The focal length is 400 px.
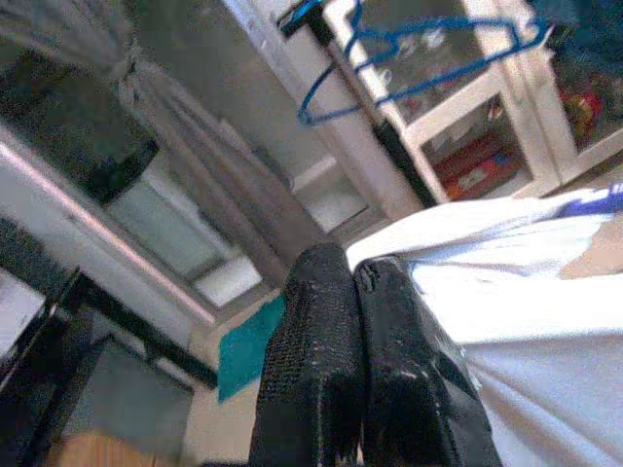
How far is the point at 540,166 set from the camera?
1020 millimetres

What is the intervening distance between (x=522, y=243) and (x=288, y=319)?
73mm

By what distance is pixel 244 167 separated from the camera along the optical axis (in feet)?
3.846

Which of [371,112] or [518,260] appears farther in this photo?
[371,112]

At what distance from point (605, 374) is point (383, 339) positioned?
57 mm

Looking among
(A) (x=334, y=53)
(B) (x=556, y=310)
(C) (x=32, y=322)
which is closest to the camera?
(B) (x=556, y=310)

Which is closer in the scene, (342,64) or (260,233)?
(342,64)

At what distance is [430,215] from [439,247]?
0.040 ft

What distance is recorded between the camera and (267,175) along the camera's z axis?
120.4cm

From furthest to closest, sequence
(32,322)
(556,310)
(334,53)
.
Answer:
(32,322)
(334,53)
(556,310)

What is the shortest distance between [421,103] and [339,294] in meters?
0.993

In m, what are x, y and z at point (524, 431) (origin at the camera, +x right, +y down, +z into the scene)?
(0.047, 0.045, 0.088)

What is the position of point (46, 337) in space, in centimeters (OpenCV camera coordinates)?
(-67.5, 26.3, 97.7)

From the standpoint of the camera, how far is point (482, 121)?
1.004m

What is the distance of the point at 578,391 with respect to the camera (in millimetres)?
83

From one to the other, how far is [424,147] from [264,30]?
582mm

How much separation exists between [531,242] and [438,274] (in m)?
0.028

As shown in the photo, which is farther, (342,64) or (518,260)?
(342,64)

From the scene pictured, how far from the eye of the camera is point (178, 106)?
1.080 m

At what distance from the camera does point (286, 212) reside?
1.257m

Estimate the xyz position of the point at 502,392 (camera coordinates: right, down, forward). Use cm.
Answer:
(4.2, 3.6, 8.9)

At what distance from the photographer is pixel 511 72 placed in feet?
2.955

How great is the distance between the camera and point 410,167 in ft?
1.709
